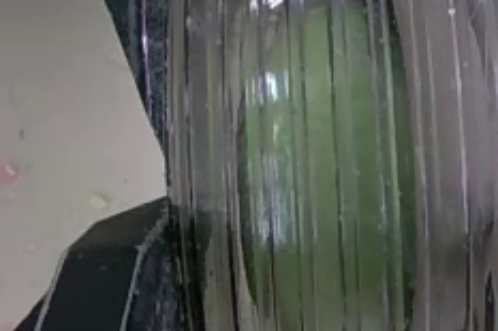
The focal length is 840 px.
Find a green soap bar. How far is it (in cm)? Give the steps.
Position in the image: (328, 169)
Edges: (240, 190), (413, 186)
Size in the image = √((413 − 240)² + (190 − 186)²) = 173 px
Real size ≈ 1.8 cm
Distance from the camera = focal length × real size / size in the image = 840 × 1.8 / 173 = 8.7 cm
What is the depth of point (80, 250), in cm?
8.2
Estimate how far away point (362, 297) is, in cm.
8.6
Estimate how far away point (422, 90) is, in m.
0.09
